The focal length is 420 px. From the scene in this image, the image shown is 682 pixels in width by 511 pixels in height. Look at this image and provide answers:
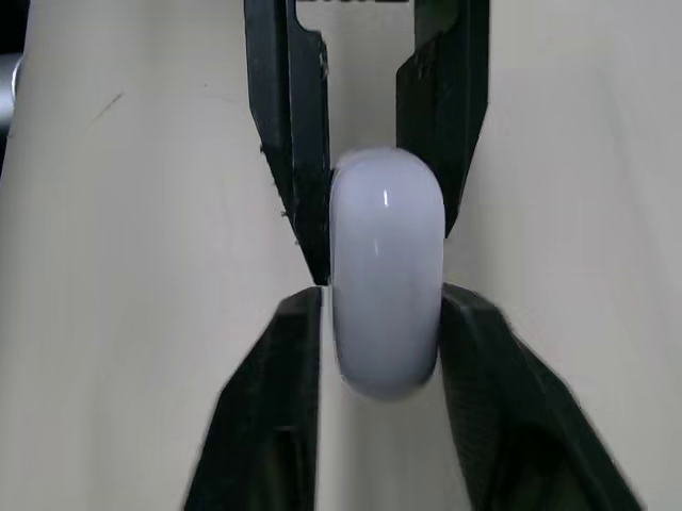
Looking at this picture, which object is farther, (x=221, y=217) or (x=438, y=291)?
(x=221, y=217)

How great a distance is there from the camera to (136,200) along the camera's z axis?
0.184 m

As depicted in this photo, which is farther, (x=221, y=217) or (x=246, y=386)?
(x=221, y=217)

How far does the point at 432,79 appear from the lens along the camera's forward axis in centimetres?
8.8

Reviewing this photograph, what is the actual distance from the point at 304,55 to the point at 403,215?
3.6cm

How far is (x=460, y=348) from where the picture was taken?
0.244ft

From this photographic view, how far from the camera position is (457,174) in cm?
9.0

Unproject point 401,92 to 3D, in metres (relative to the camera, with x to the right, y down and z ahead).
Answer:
(0.015, -0.043, 0.108)

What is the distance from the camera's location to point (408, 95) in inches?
4.01

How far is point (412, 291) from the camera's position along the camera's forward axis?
77 millimetres

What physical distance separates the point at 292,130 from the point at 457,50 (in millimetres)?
37

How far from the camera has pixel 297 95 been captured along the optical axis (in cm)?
8.0

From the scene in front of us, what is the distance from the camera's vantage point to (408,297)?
7.7 centimetres

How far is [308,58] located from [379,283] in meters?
0.045

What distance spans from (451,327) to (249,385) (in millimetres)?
39

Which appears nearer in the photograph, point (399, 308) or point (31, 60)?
point (399, 308)

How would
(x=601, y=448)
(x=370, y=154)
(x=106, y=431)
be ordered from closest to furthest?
(x=601, y=448)
(x=370, y=154)
(x=106, y=431)

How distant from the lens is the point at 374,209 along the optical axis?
7.6 cm

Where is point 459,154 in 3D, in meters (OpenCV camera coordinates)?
(0.025, -0.022, 0.089)

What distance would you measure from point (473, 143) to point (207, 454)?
0.250ft

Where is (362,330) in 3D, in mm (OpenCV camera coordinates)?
(4, 14, 77)

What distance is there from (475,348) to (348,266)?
0.085ft

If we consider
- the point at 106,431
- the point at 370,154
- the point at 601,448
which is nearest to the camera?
the point at 601,448
